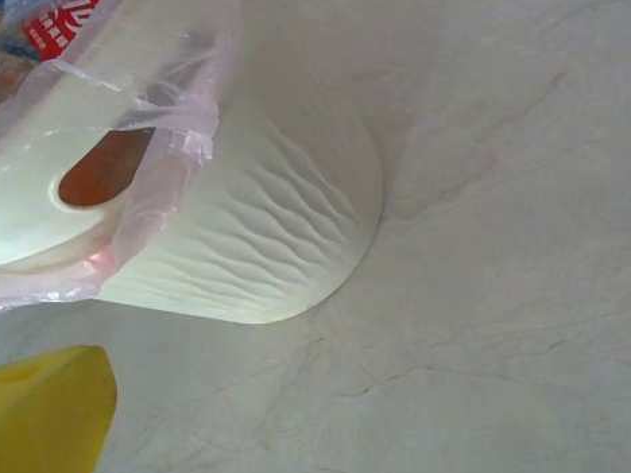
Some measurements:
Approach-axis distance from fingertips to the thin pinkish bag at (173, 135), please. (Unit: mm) 122 mm.
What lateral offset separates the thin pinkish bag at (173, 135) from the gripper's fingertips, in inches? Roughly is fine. 3 in to the left.
